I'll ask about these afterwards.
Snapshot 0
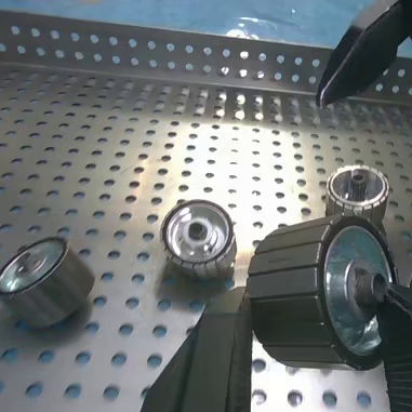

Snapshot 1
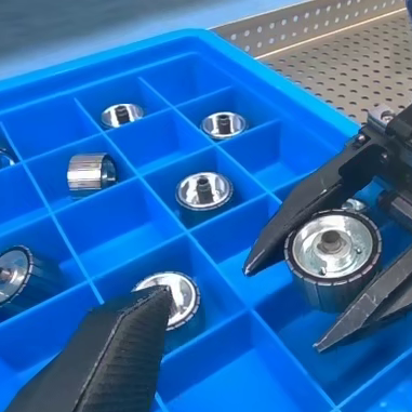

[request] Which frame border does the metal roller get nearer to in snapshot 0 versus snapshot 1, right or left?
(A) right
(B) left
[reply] B
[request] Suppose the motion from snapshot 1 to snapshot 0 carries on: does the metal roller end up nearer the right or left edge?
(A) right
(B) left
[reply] B
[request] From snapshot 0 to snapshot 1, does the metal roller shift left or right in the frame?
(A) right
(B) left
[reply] A
